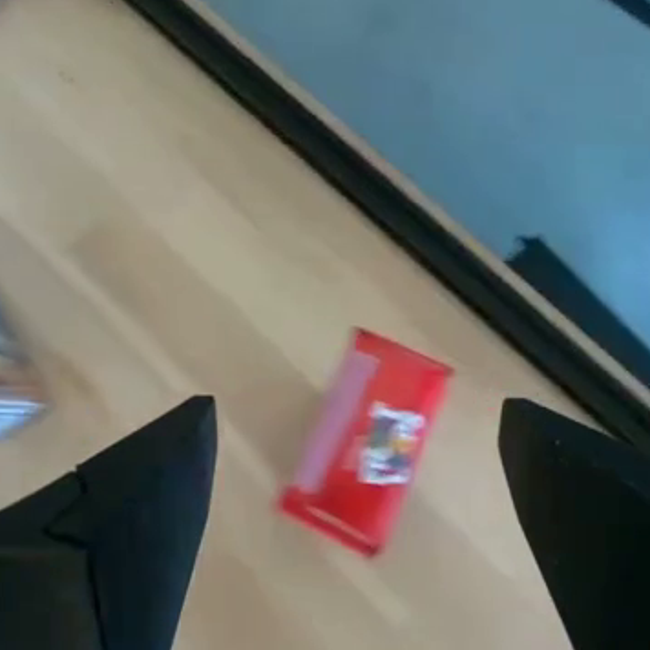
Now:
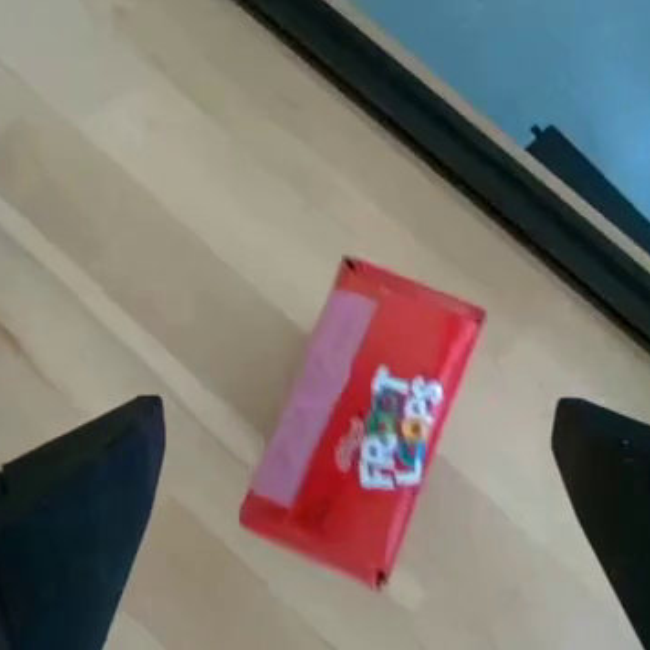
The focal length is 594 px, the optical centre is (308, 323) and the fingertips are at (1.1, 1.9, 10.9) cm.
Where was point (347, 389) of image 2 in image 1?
[355, 415]
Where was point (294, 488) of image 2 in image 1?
[315, 481]
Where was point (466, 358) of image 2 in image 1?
[440, 401]
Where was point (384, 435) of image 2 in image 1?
[380, 448]
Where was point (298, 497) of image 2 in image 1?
[317, 488]
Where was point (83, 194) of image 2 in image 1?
[152, 277]
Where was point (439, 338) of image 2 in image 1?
[421, 385]
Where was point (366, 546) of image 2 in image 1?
[366, 526]
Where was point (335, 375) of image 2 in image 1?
[348, 405]
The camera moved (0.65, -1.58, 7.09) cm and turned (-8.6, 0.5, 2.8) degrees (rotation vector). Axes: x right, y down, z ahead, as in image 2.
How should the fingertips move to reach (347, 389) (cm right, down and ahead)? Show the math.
In image 1: (355, 415)
Lens distortion: small
With the camera's turn undone = (355, 415) rotated by (8.6, -0.5, -2.8) degrees = (351, 323)
Disparity in y = 323 - 389 = -66 px
Pixels from centre = 323 - 323 = 0 px
Depth = (focal length · move down - pixels from centre · move ahead) / disparity = (594 · (-1.58) - 0 · 7.09) / (-66) = (-938.52 - 0) / (-66) = -938.52 / (-66) = 14.2 cm
Right of the camera = (x - centre x) · depth / focal length = (347 - 308) · 14.2 / 594 = 0.9 cm
Down from the camera = (y - centre y) · depth / focal length = (389 - 323) · 14.2 / 594 = 1.6 cm
From the fingertips = (right, down, depth) - fingertips = (0.9, 1.6, 14.2) - (1.1, 1.9, 10.9) = (-0.2, -0.3, 3.3) cm
If I closed now, would that point be between the fingertips? no
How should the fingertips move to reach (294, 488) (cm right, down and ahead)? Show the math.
In image 1: (315, 481)
Lens distortion: small
With the camera's turn undone = (315, 481) rotated by (8.6, -0.5, -2.8) degrees = (315, 388)
Disparity in y = 388 - 488 = -100 px
Pixels from centre = 388 - 323 = 65 px
Depth = (focal length · move down - pixels from centre · move ahead) / disparity = (594 · (-1.58) - 65 · 7.09) / (-100) = (-938.52 - 460.85) / (-100) = -1399.37 / (-100) = 14.0 cm
Right of the camera = (x - centre x) · depth / focal length = (294 - 308) · 14.0 / 594 = -0.3 cm
Down from the camera = (y - centre y) · depth / focal length = (488 - 323) · 14.0 / 594 = 3.9 cm
From the fingertips = (right, down, depth) - fingertips = (-0.3, 3.9, 14.0) - (1.1, 1.9, 10.9) = (-1.4, 2.0, 3.1) cm
If I closed now, would that point be between the fingertips? no
